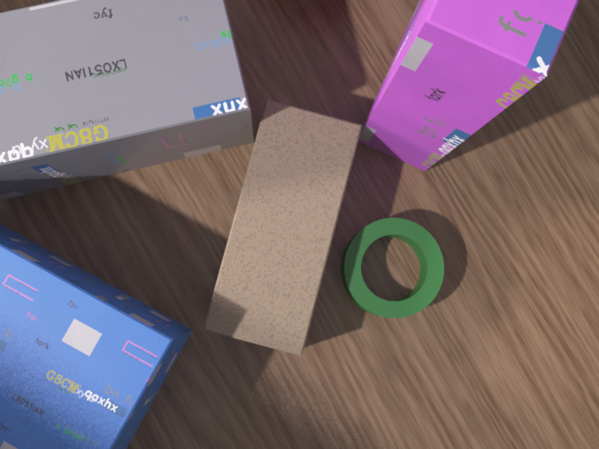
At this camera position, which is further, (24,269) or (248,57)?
(248,57)

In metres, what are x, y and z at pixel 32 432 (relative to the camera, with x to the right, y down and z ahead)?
(-0.103, 0.080, 0.308)

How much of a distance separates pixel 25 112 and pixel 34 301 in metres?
0.077

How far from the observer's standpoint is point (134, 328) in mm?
313

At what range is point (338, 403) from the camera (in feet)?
1.288

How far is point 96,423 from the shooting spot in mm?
309

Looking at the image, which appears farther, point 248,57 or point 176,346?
point 248,57

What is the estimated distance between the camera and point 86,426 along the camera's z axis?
0.309 meters

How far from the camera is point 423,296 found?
0.380 metres

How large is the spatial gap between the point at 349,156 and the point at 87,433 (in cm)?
16.2

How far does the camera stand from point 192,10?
330mm

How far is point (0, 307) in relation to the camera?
31.2 cm

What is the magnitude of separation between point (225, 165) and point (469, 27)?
19.6 cm

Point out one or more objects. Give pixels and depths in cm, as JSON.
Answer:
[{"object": "box", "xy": [283, 227], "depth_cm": 35.7}]

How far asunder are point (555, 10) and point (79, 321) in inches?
8.12

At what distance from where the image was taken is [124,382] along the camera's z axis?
311mm

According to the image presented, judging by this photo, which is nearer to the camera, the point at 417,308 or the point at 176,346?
the point at 176,346

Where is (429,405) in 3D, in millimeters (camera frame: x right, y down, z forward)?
(64, 90, 394)
